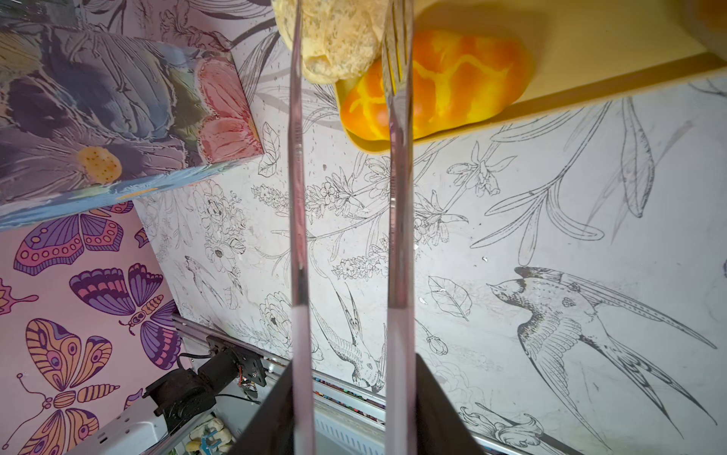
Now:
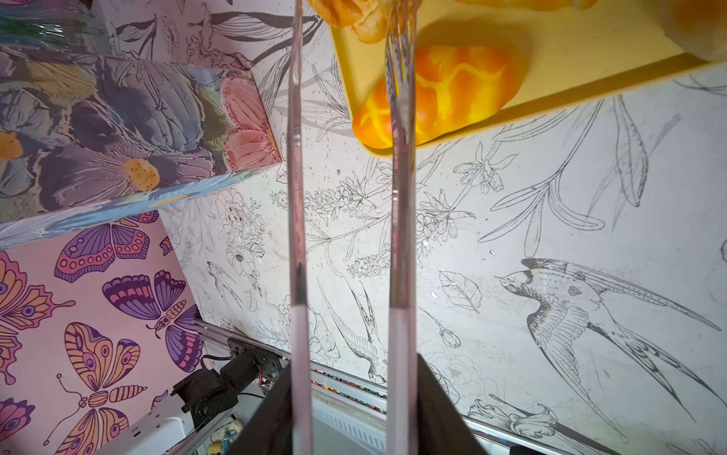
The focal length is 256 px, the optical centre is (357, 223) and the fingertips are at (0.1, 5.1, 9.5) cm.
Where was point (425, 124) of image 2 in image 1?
[420, 119]
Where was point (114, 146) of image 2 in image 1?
[64, 132]
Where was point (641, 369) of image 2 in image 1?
[631, 383]
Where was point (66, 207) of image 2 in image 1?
[4, 202]
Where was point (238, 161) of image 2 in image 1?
[215, 152]
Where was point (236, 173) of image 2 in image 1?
[213, 165]
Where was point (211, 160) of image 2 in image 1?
[184, 151]
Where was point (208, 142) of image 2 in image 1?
[180, 130]
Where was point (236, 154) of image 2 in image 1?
[213, 144]
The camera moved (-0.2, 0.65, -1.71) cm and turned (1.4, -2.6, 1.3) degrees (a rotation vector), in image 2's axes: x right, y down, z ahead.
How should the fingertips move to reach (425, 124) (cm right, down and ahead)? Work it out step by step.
Match in image 1: (420, 119)
Lens distortion: small
Corrected for the turn = (420, 119) rotated by (-1.4, 2.6, -1.3) degrees = (429, 123)
Parallax in x = 429 − 425 = 4 px, too small to triangulate
Depth ≈ 18.8 cm
Right of the camera ≈ 5.1 cm
Down from the camera ≈ -6.7 cm
From the fingertips = (right, down, depth) − fingertips = (5.1, -6.7, 18.8) − (0.1, 5.1, 9.5) = (5.0, -11.8, 9.3) cm
Would closing now pinch that exact spot? no
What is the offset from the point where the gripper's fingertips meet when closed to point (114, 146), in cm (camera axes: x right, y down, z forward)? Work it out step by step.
Match in image 1: (64, 132)
Lens distortion: small
Corrected for the turn = (64, 132) rotated by (-1.4, 2.6, -1.3) degrees = (90, 149)
Parallax in x = 90 − 114 = -24 px
Pixels from centre = 90 − 357 = -267 px
Depth = (focal length × move right − pixels from centre × move ahead) / parallax = (256 × (-0.2) − (-267) × (-1.71)) / (-24) = (-51.2 − 456.57) / (-24) = -507.77 / (-24) = 21.2 cm
Right of the camera ≈ -20.2 cm
Down from the camera ≈ -5.9 cm
From the fingertips = (right, down, depth) − fingertips = (-20.2, -5.9, 21.2) − (0.1, 5.1, 9.5) = (-20.3, -11.0, 11.7) cm
Would closing now pinch that exact spot? no
